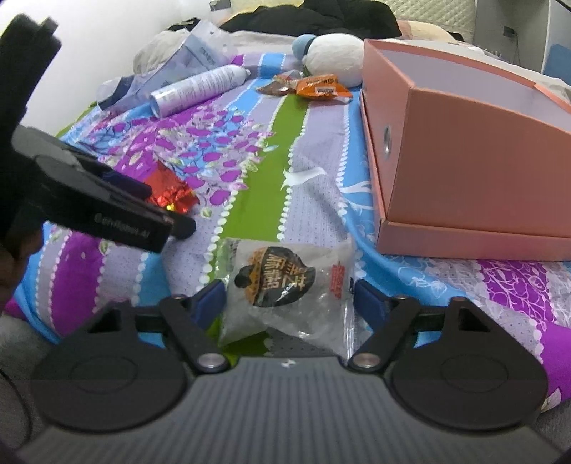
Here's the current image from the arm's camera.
How far away does the spot at <435, 232> sit from the point where this was shot?
[A] 16 centimeters [B] 30 centimeters [C] 55 centimeters [D] 9 centimeters
A
Tell me the distance from the viewpoint to the spot at <292, 77>.
[A] 82 centimeters [B] 49 centimeters [C] 135 centimeters
B
What is the direct line distance between the spot at <215, 19> and the spot at <428, 97>?
[A] 93 centimeters [B] 59 centimeters [C] 225 centimeters [D] 145 centimeters
C
For the log: distance between the spot at <297, 128> and the spot at <208, 141>?
[A] 31 centimeters [B] 19 centimeters [C] 12 centimeters [D] 8 centimeters
C
Is the spot at <208, 141> at a shallower depth than the spot at <428, 97>?
[A] No [B] Yes
A
How far apart are the spot at <292, 77> and the spot at <462, 35> in real space, point to point?
[A] 390 centimeters [B] 183 centimeters [C] 832 centimeters
B
Please report the distance between the lens and the spot at <297, 128>.
[A] 51 centimeters [B] 74 centimeters [C] 34 centimeters
C
